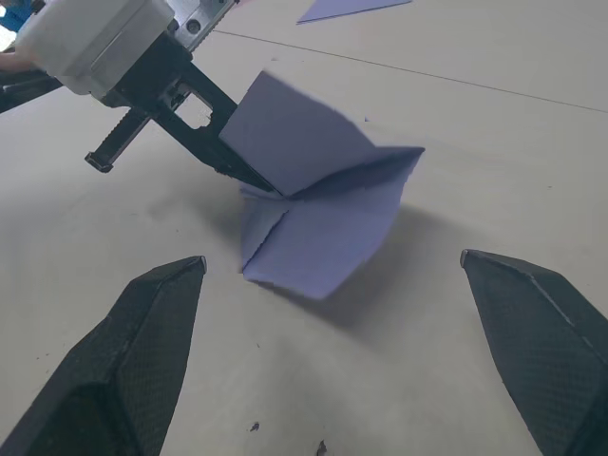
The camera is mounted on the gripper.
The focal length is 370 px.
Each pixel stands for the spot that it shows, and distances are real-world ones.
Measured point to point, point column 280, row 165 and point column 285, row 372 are 9 cm apart.
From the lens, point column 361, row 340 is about 15 cm away.
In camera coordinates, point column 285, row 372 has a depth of 15 cm.
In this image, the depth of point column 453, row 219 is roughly 18 cm.
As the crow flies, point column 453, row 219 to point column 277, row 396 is 12 cm.
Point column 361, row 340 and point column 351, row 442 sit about 4 cm from each other.
